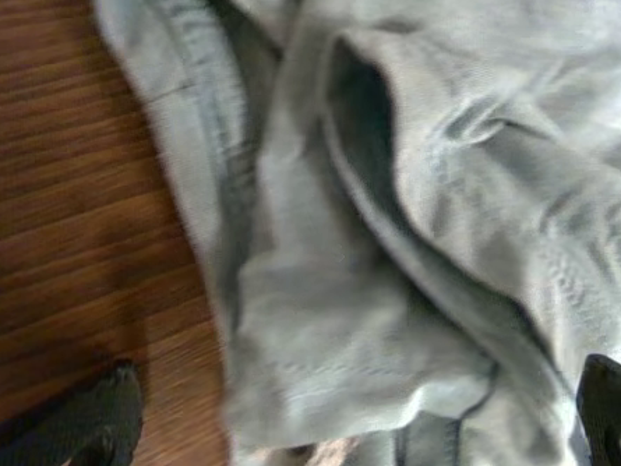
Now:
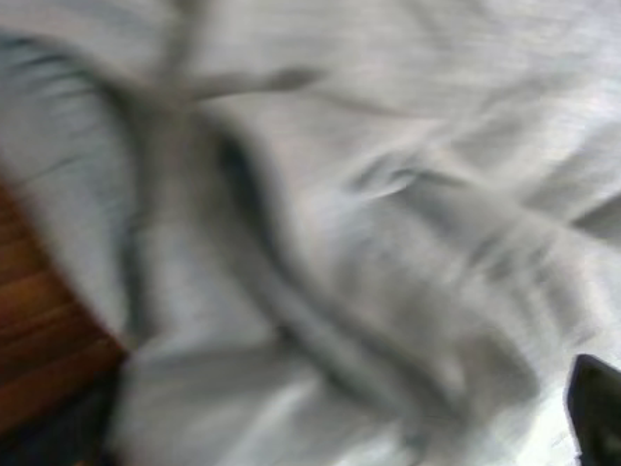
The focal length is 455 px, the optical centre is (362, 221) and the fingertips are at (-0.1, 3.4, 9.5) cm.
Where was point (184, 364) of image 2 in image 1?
[289, 278]
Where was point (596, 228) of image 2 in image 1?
out of view
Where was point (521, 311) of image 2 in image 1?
[595, 262]
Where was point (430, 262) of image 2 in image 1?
[512, 208]
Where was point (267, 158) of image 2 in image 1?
[391, 84]
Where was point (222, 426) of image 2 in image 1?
[328, 333]
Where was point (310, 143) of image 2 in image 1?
[421, 80]
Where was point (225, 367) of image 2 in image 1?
[326, 285]
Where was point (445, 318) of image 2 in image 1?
[524, 261]
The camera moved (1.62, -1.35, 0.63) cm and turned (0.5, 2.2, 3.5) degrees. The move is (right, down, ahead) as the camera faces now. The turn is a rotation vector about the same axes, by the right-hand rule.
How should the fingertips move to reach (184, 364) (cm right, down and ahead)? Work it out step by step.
Match in image 1: (289, 278)
Lens distortion: small
Without the rotation = (289, 278) rotated by (-0.5, -2.2, -3.5) degrees = (275, 287)
Shift in x = 275 − 184 = 91 px
Pixels from centre = 275 − 362 = -87 px
Depth = (focal length × move right − pixels from centre × move ahead) ÷ shift = (455 × 1.62 − (-87) × 0.63) ÷ 91 = (737.1 − (-54.81)) ÷ 91 = 791.91 ÷ 91 = 8.7 cm
Right of the camera = (x − centre x) × depth ÷ focal length = (184 − 362) × 8.7 ÷ 455 = -3.4 cm
Down from the camera = (y − centre y) × depth ÷ focal length = (364 − 221) × 8.7 ÷ 455 = 2.7 cm
Offset = (right, down, depth) − fingertips = (-3.4, 2.7, 8.7) − (-0.1, 3.4, 9.5) = (-3.3, -0.7, -0.8) cm
Between the fingers? maybe
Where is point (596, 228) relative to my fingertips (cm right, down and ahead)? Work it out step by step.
Match in image 1: out of view, so can't triangulate
Estimated depth ≈ 13.5 cm
Right of the camera = (x − centre x) × depth ÷ focal length = (596 − 362) × 13.5 ÷ 455 = 6.9 cm
Down from the camera = (y − centre y) × depth ÷ focal length = (228 − 221) × 13.5 ÷ 455 = 0.2 cm
Offset = (right, down, depth) − fingertips = (6.9, 0.2, 13.5) − (-0.1, 3.4, 9.5) = (7.0, -3.2, 4.0) cm
Between the fingers? no
